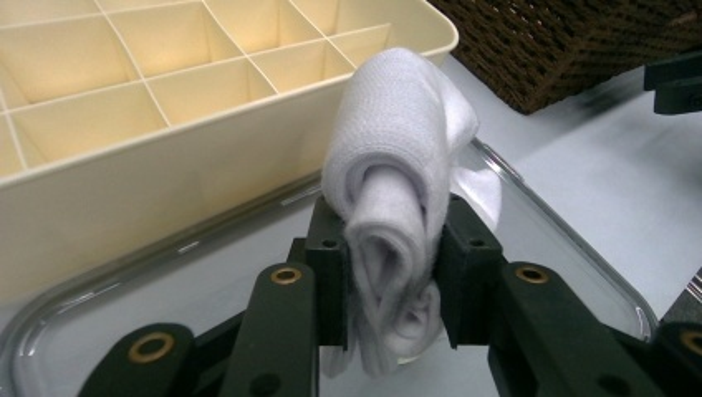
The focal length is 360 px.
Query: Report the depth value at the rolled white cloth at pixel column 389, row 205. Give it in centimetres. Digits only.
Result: 7.7
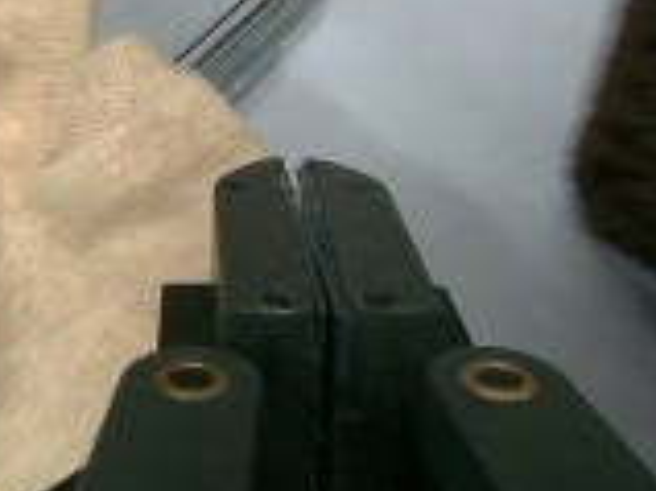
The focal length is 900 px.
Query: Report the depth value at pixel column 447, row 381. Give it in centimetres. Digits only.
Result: 7.2
